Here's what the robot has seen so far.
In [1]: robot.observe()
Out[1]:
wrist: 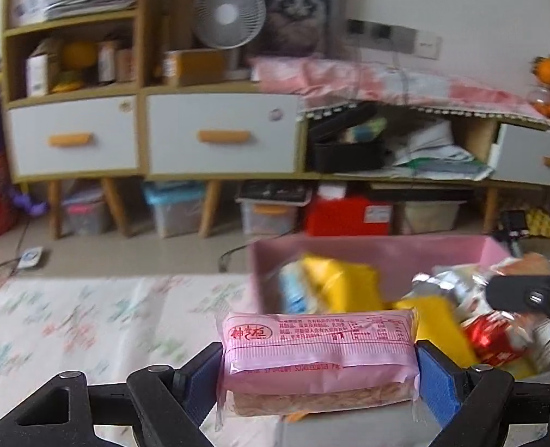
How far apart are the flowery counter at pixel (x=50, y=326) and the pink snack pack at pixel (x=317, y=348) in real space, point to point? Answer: 28.2 centimeters
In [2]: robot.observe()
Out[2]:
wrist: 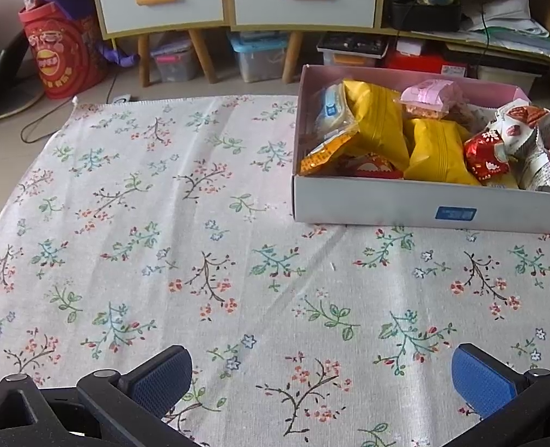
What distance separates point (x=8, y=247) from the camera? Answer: 32.6 centimeters
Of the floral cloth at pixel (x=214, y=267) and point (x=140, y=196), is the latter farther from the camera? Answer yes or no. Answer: yes
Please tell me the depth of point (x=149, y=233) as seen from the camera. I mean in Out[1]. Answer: 111.7 centimeters
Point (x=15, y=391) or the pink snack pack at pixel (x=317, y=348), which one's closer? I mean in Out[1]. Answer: the pink snack pack at pixel (x=317, y=348)
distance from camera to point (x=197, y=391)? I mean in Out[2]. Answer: 23.1 centimeters
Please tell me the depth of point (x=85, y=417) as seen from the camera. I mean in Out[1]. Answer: 7.1 centimeters
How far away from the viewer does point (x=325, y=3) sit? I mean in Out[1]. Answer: 105.9 centimeters
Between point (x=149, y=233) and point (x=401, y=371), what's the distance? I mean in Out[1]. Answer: 107.1 centimeters
